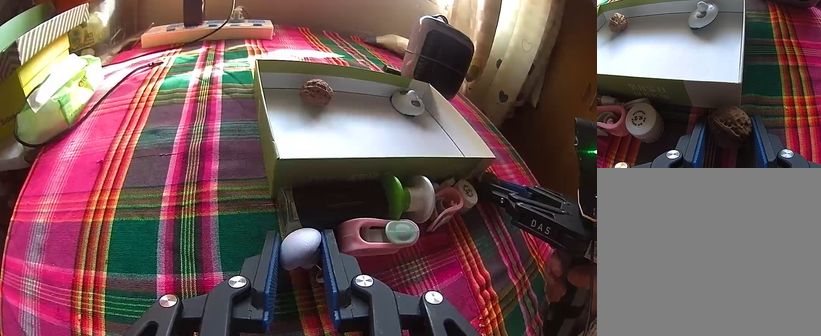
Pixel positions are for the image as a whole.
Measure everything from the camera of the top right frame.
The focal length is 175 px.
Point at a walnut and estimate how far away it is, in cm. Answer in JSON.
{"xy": [730, 128], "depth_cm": 10.4}
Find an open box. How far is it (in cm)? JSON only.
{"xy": [712, 91], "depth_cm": 11.6}
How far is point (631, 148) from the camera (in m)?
0.116
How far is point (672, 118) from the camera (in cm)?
13.3
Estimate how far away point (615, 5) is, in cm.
22.2
